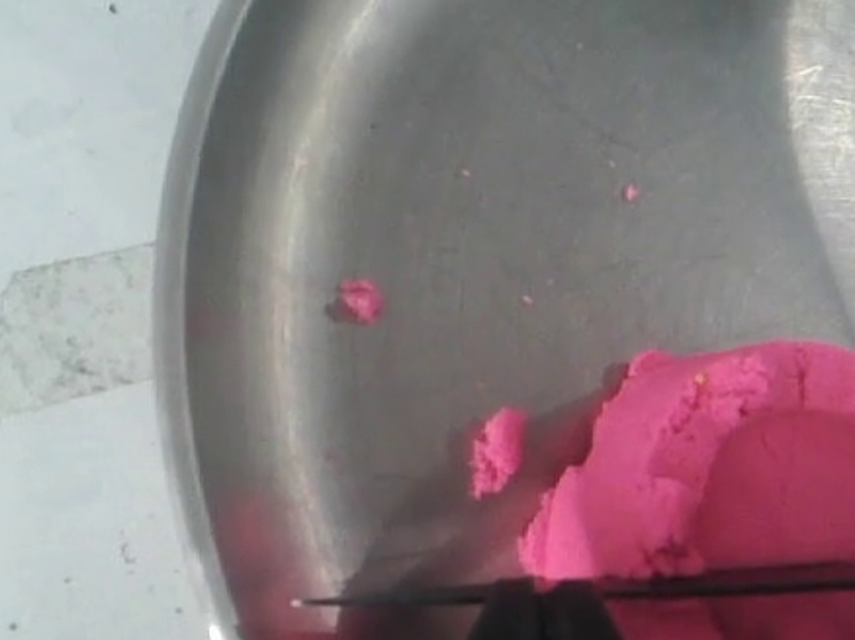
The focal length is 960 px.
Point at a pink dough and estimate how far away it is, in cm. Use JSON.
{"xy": [497, 449], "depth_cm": 15.8}
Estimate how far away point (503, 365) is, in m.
0.162
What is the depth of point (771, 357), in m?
0.145
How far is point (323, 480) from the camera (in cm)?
14.7
